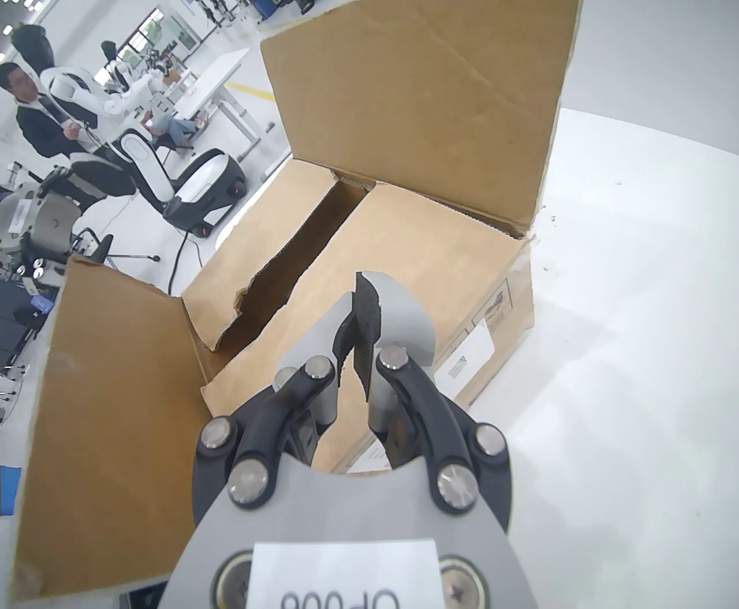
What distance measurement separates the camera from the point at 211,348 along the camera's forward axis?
0.946ft

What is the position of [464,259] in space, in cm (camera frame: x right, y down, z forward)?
(6.2, -2.0, 16.0)

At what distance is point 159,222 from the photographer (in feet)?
9.63

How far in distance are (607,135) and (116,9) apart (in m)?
6.74

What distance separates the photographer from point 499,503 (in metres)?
0.06

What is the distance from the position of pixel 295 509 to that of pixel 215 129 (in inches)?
165.12

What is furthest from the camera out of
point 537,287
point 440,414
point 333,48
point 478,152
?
point 537,287

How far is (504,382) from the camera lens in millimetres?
269

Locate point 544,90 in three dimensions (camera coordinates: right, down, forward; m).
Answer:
(0.078, -0.084, 0.107)

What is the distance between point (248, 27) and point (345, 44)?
5736 mm

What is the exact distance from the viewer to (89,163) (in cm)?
24.6

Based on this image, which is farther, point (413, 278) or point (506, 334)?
point (506, 334)

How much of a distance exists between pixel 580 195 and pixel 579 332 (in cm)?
16.6

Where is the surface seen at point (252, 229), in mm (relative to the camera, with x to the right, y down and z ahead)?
(-123, -73, 320)

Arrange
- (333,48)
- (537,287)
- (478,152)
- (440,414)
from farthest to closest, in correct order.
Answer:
(537,287), (333,48), (478,152), (440,414)

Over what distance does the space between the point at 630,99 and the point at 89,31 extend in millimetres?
6643

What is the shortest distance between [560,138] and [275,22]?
198.40 inches

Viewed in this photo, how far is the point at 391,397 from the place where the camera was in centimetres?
8.2

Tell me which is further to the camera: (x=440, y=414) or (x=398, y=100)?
(x=398, y=100)

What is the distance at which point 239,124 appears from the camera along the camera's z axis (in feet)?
7.53

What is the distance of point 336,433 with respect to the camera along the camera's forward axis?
0.522ft

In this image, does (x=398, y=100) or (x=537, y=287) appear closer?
(x=398, y=100)

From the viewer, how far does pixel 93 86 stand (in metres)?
1.44
